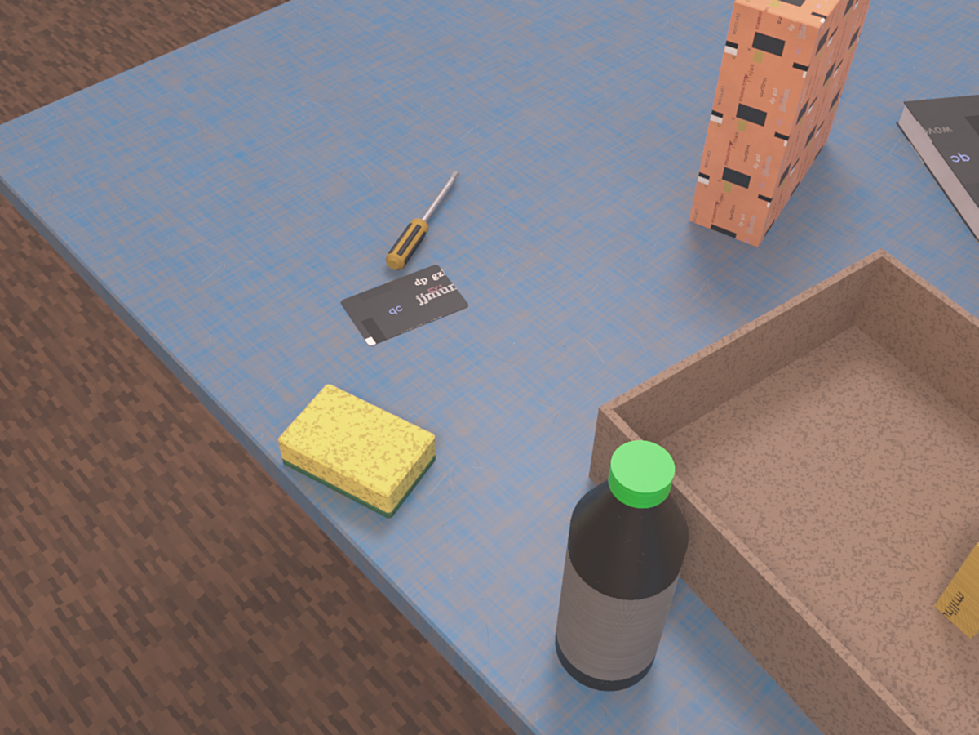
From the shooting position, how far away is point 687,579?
660 mm

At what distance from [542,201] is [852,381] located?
298 mm

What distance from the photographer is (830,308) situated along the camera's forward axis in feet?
2.488

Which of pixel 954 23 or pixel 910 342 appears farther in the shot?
pixel 954 23

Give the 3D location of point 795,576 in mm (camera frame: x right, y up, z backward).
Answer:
(192, -132, -664)

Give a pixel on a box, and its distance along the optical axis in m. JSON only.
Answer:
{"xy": [773, 109], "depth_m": 0.775}

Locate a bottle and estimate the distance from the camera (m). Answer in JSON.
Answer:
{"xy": [621, 570], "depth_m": 0.519}

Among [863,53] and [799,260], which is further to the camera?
[863,53]

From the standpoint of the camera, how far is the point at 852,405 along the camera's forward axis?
0.756 meters

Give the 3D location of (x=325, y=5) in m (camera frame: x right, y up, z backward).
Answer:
(-0.171, 0.377, -1.102)

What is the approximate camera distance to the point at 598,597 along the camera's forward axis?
21.27 inches

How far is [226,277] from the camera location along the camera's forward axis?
2.744 ft

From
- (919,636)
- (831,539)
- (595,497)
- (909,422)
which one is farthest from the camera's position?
(909,422)

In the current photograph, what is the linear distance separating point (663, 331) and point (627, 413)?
14.8 centimetres

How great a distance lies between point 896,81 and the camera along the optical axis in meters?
1.026

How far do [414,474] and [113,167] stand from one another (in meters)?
0.436

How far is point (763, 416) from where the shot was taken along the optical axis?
2.454ft

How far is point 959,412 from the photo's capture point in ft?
2.472

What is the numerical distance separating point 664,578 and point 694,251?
15.77 inches
